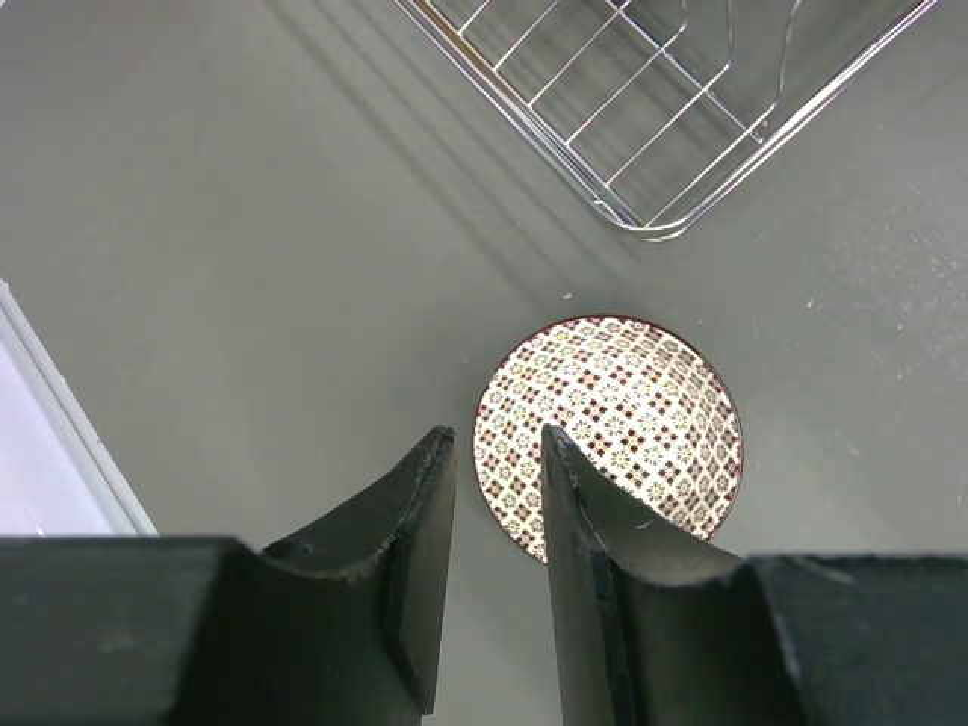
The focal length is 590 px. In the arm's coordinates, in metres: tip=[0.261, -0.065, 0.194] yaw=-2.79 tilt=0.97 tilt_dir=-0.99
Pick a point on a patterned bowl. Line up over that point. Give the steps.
Patterned bowl: at (637, 397)
Spot straight below the gripper: (580, 423)
Error right in the picture: about 0.024 m
Error up in the picture: about 0.011 m
Picture right, in the arm's axes = (cos(yaw), sin(yaw)) = (cos(-2.79), sin(-2.79)) = (-0.939, -0.344)
Picture up, in the arm's axes = (-sin(yaw), cos(yaw)) = (0.344, -0.939)
Move = error right * picture right + error up * picture up = 0.024 * (-0.939, -0.344) + 0.011 * (0.344, -0.939) = (-0.019, -0.019) m
Target = tip + move = (0.261, -0.065) + (-0.019, -0.019) = (0.242, -0.084) m
Distance to move = sqrt((-0.019)^2 + (-0.019)^2) = 0.027 m
Lined up already (within 0.02 m)? 0.027 >= 0.02, so no
